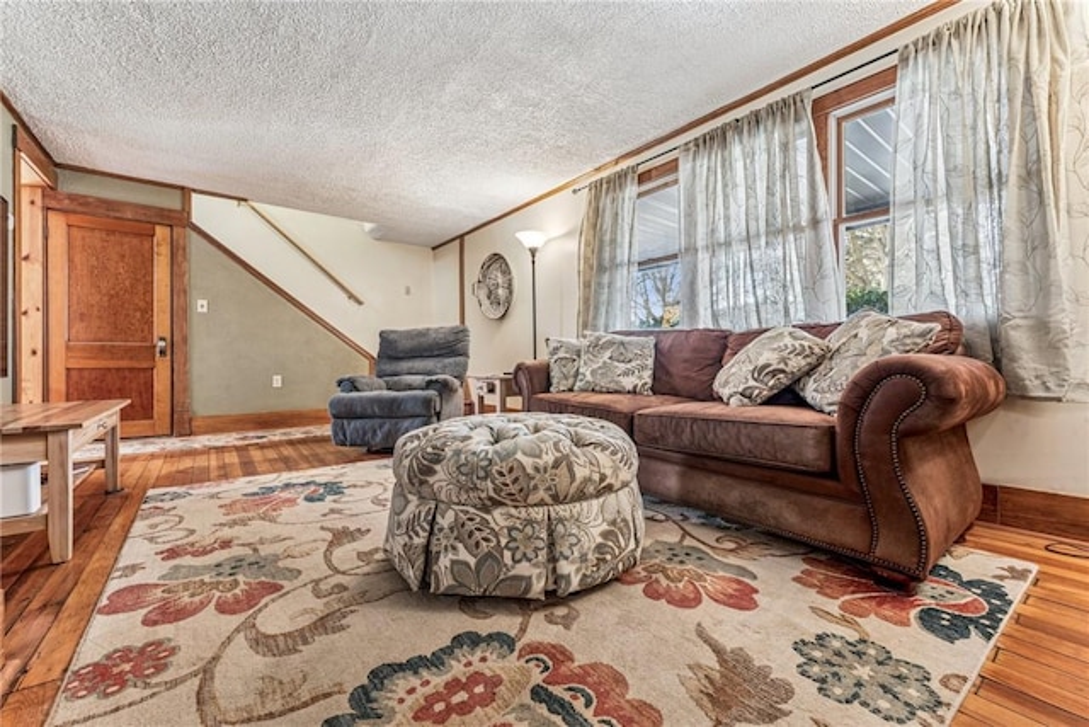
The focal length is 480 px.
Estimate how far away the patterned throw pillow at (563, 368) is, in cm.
299.4
